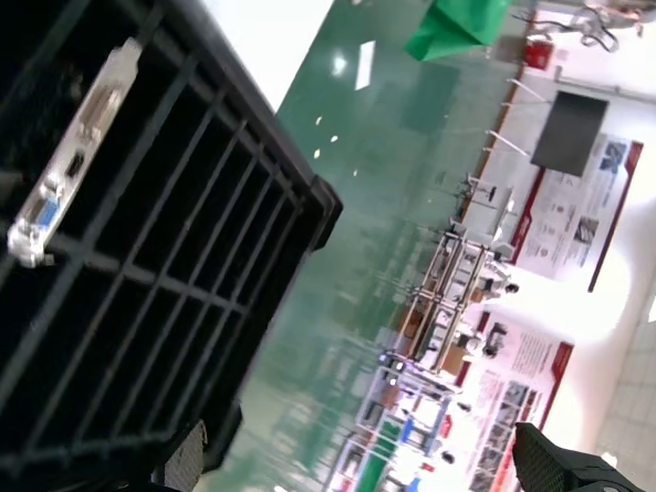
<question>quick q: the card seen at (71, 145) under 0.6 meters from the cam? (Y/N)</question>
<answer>Y.</answer>
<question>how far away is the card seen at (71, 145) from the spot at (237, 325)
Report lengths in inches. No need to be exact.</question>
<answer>Roughly 11 inches.</answer>
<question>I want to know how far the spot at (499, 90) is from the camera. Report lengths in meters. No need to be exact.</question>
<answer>Roughly 6.73 meters.</answer>
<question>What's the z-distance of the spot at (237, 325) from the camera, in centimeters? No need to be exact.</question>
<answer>Roughly 48 centimeters.</answer>
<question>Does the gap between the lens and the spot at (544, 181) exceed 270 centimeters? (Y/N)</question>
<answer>Y.</answer>
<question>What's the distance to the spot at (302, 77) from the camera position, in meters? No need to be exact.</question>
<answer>Roughly 2.01 meters.</answer>
